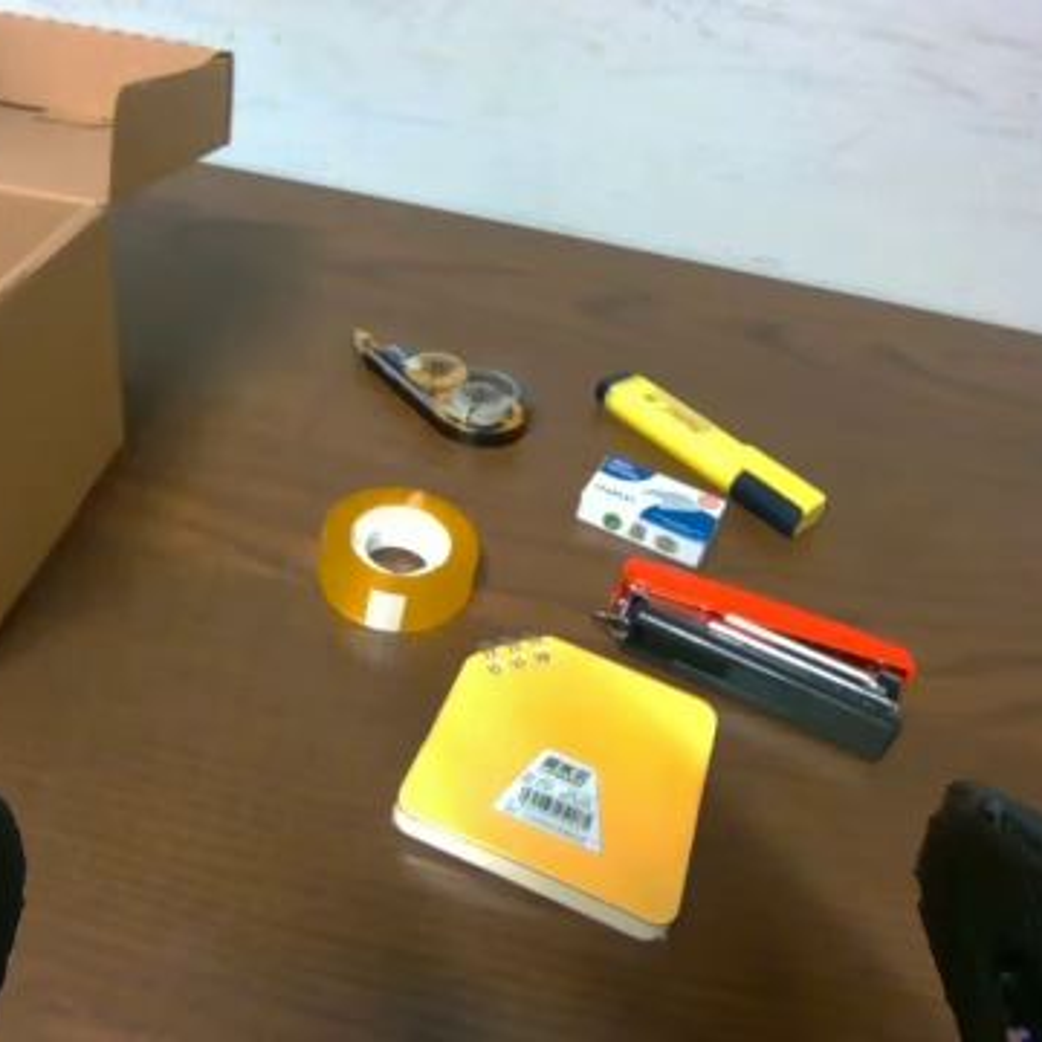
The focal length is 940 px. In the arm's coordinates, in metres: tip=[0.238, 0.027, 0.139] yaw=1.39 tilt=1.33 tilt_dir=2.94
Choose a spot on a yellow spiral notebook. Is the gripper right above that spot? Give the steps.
Yellow spiral notebook: pixel (554, 791)
Spot straight below the gripper: below the image
Error right in the image ≈ 0.042 m
Error up in the image ≈ 0.107 m
Image right, in the arm's axes = (cos(yaw), sin(yaw)) = (cos(1.39), sin(1.39)) = (0.180, 0.984)
Image up, in the arm's axes = (-sin(yaw), cos(yaw)) = (-0.984, 0.180)
Move = error right · image right + error up · image up = 0.042 · (0.180, 0.984) + 0.107 · (-0.984, 0.180) = (-0.098, 0.061) m
Goal = tip + move = (0.238, 0.027) + (-0.098, 0.061) = (0.140, 0.088) m
Length of the move = √((-0.098)² + 0.061²) = 0.115 m
Lined up (within 0.02 m)? 0.115 ≥ 0.02, so no
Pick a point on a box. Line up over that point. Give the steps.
Box: pixel (649, 507)
Spot straight below the gripper: below the image
Error right in the image ≈ 0.088 m
Error up in the image ≈ 0.238 m
Image right, in the arm's axes = (cos(yaw), sin(yaw)) = (cos(1.39), sin(1.39)) = (0.180, 0.984)
Image up, in the arm's axes = (-sin(yaw), cos(yaw)) = (-0.984, 0.180)
Move = error right · image right + error up · image up = 0.088 · (0.180, 0.984) + 0.238 · (-0.984, 0.180) = (-0.218, 0.129) m
Goal = tip + move = (0.238, 0.027) + (-0.218, 0.129) = (0.020, 0.156) m
Length of the move = √((-0.218)² + 0.129²) = 0.253 m
Lined up before the move (within 0.02 m)? 0.253 ≥ 0.02, so no
